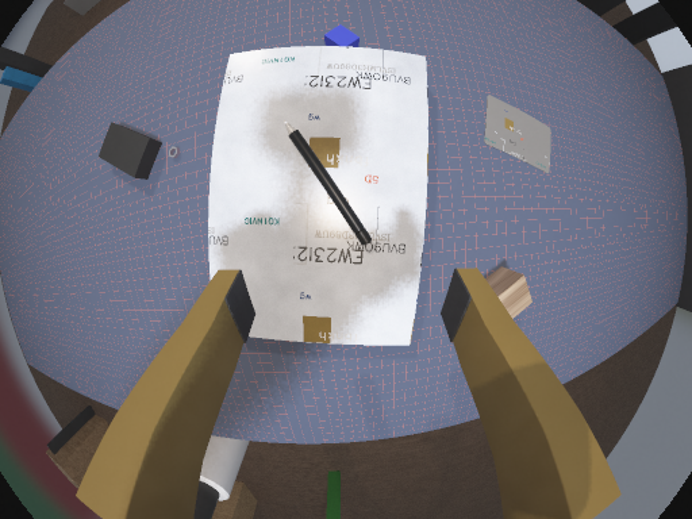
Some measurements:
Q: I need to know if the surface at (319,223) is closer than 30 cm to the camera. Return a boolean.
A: true
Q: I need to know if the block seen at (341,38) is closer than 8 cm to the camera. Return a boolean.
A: false
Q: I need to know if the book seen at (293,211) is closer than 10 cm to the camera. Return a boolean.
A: false
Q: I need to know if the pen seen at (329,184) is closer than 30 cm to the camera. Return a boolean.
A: true
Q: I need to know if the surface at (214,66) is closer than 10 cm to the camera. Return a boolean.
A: false
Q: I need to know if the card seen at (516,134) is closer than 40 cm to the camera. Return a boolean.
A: true
